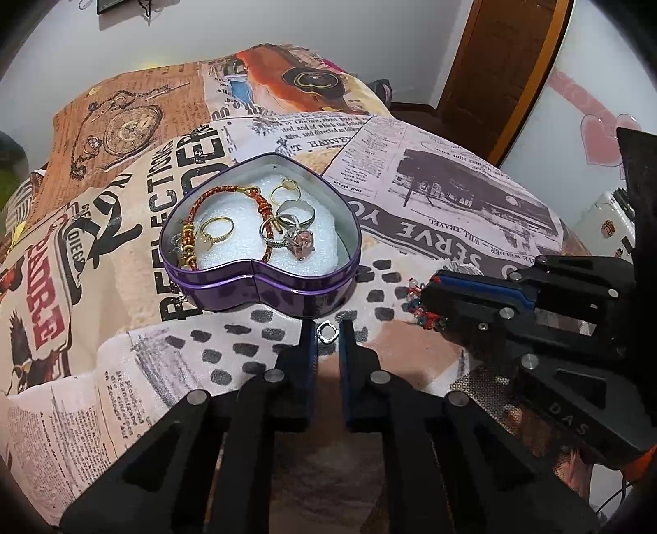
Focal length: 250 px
Tell me the distance between the purple heart tin at (263,288) and the bed at (452,197). Report lengths in meters. Reply in plain English.
About 0.173 metres.
Tell me the distance from the camera to the purple heart tin at (263,288). Report lengths in meters. Reply in plain English.
It's about 0.111 metres away.
depth from camera for the point at (192,216)
Report lengths in meters. Reply in plain English.
The depth is 0.119 metres.
the point at (374,183) vs the point at (343,337), which is further away
Reply in plain English.
The point at (374,183), I'd say.
What distance is the bed at (452,197) from the camera at, in meters? Reply in plain English.
Its depth is about 0.193 metres.
depth check: the point at (391,277) vs the point at (502,120), which is farther
Reply in plain English.
The point at (502,120) is further away.
